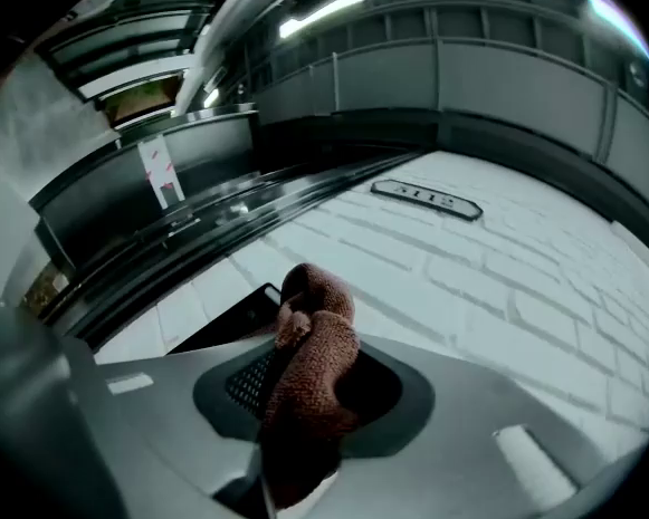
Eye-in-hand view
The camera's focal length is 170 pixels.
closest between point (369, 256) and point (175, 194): point (369, 256)
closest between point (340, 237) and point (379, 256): point (379, 256)
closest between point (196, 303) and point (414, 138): point (196, 303)
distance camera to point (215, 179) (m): 1.529
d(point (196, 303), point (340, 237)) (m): 0.219
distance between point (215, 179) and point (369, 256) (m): 2.010
